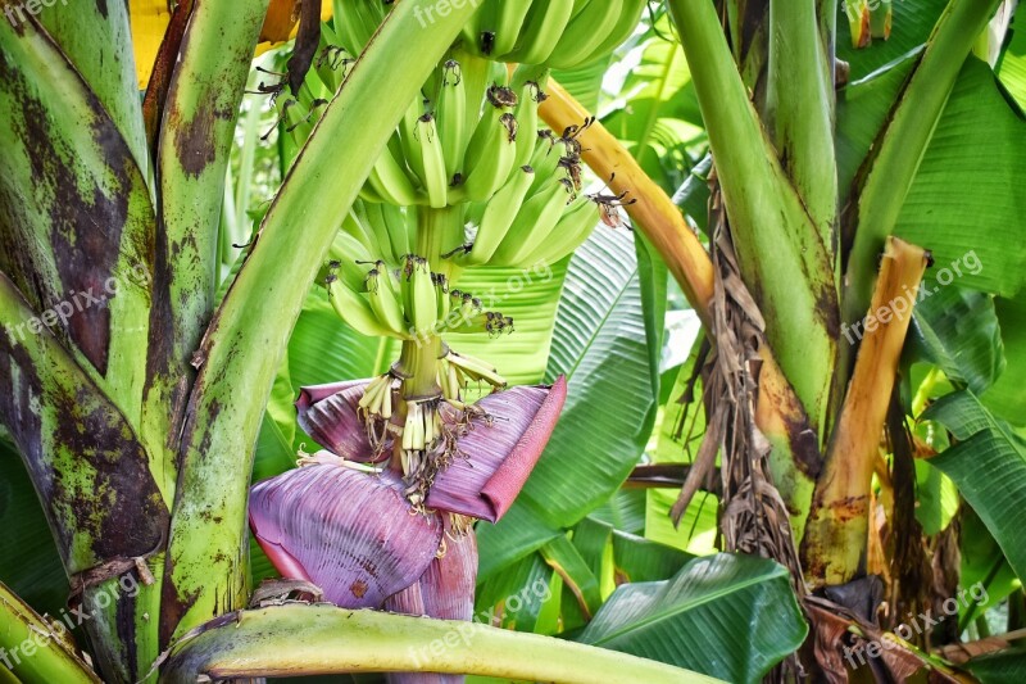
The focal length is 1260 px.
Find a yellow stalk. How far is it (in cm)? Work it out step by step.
Pixel: (861, 422)
Opposite edges: (820, 584), (907, 243)
Size in the image = √((907 − 820)² + (584 − 243)²) = 352 px
True size ≈ 39.5 cm
Distance from the camera = focal length × true size ÷ size in the image = 1260 × 39.5 ÷ 352 = 141.4 cm
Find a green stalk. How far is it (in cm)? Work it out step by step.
Pixel: (395, 648)
Opposite edges: (184, 641), (714, 679)
Size in the image = √((714 − 184)² + (679 − 641)²) = 531 px
True size ≈ 41.8 cm
Distance from the camera = focal length × true size ÷ size in the image = 1260 × 41.8 ÷ 531 = 99.2 cm
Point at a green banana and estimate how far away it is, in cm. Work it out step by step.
Pixel: (452, 117)
Opposite edges: (452, 59), (452, 181)
Size in the image = 181 − 59 = 122 px
True size ≈ 10.7 cm
Distance from the camera = focal length × true size ÷ size in the image = 1260 × 10.7 ÷ 122 = 110.5 cm
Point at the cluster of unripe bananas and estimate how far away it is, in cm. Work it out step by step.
Pixel: (473, 163)
Opposite edges: (307, 81), (597, 222)
Size in the image = √((597 − 307)² + (222 − 81)²) = 322 px
True size ≈ 28.9 cm
Distance from the camera = focal length × true size ÷ size in the image = 1260 × 28.9 ÷ 322 = 113.1 cm
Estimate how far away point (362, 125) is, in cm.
98.5
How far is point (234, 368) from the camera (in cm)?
100.7
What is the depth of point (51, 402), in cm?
97.4
